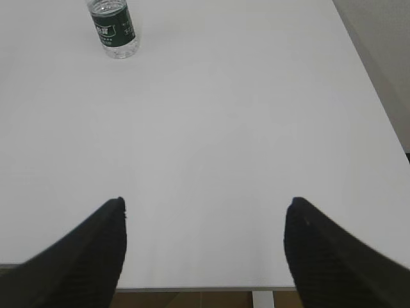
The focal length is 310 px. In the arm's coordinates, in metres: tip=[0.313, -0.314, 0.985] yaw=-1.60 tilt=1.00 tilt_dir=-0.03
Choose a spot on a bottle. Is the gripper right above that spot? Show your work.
Bottle: pixel (115, 29)
Where the gripper would land: (197, 292)
Offset right in the picture ≈ -0.129 m
Offset up in the picture ≈ 0.375 m
Picture right, in the arm's axes = (cos(yaw), sin(yaw)) = (cos(-1.60), sin(-1.60)) = (-0.029, -1.000)
Picture up, in the arm's axes = (-sin(yaw), cos(yaw)) = (1.000, -0.029)
Move = offset right * picture right + offset up * picture up = -0.129 * (-0.029, -1.000) + 0.375 * (1.000, -0.029) = (0.379, 0.118) m
Goal = tip + move = (0.313, -0.314) + (0.379, 0.118) = (0.692, -0.196) m
Length of the move = sqrt(0.379^2 + 0.118^2) = 0.397 m
Lined up (within 0.02 m)? 0.397 >= 0.02, so no
